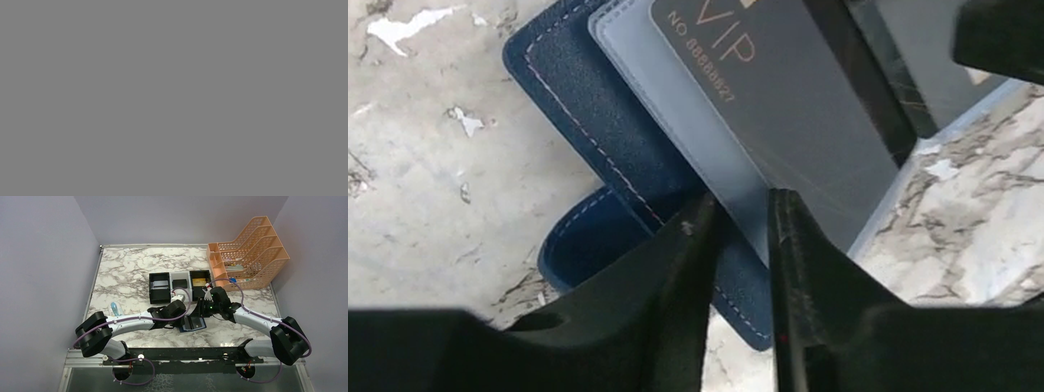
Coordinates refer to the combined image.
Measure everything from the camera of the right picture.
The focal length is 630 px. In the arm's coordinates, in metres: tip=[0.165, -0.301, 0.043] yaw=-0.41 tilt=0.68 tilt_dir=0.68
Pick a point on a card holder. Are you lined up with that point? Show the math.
Card holder: at (576, 110)
Where the gripper would land if lowered straight down: (740, 199)
Offset right in the image ≈ -0.036 m
Offset up in the image ≈ 0.025 m
Image right, in the arm's axes = (cos(yaw), sin(yaw)) = (cos(-0.41), sin(-0.41)) = (0.917, -0.399)
Image up, in the arm's axes = (-sin(yaw), cos(yaw)) = (0.399, 0.917)
Move = offset right · image right + offset up · image up = -0.036 · (0.917, -0.399) + 0.025 · (0.399, 0.917) = (-0.023, 0.037) m
New position = tip + move = (0.165, -0.301) + (-0.023, 0.037) = (0.142, -0.264) m
Length of the move = √((-0.023)² + 0.037²) = 0.044 m
Lined up (within 0.02 m)? 0.044 ≥ 0.02, so no
